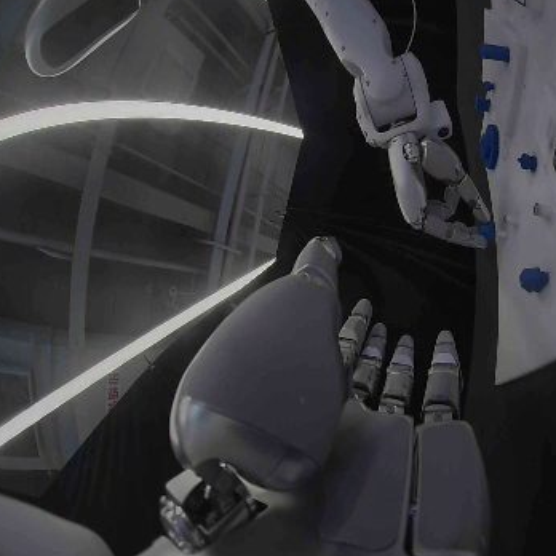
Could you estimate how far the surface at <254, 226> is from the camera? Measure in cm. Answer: 236.6
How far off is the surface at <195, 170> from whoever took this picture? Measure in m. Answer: 2.111
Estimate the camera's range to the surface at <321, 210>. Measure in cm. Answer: 128.2
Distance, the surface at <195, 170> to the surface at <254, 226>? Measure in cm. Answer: 80.0
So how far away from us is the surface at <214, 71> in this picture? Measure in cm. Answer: 203.9
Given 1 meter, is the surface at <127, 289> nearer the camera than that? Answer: no
